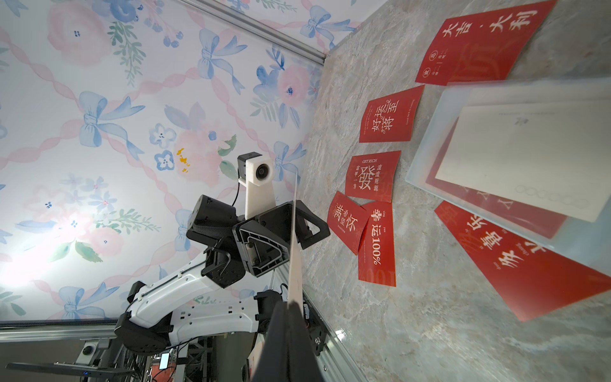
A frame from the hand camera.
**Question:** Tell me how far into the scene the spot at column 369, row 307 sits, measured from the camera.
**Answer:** The spot at column 369, row 307 sits about 40.3 centimeters away.

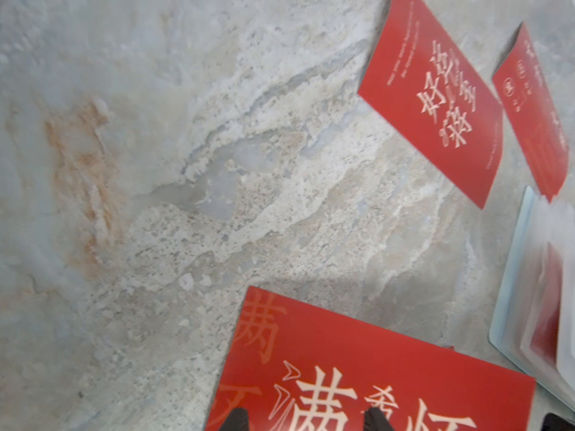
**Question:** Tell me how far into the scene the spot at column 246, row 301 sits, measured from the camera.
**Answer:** The spot at column 246, row 301 sits about 13.8 centimeters away.

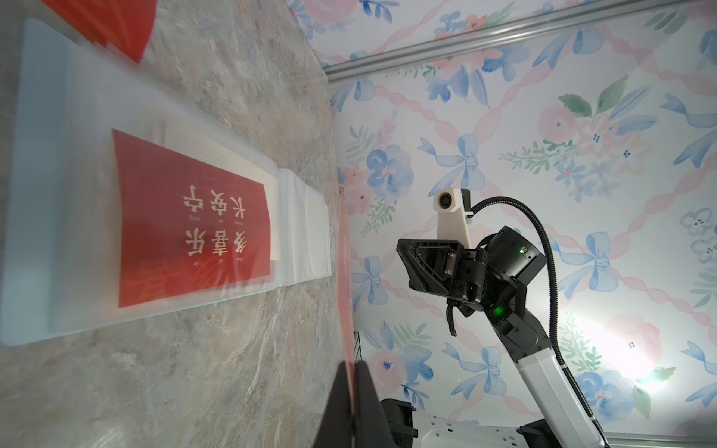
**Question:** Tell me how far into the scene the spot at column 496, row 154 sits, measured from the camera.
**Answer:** The spot at column 496, row 154 sits about 67.3 centimeters away.

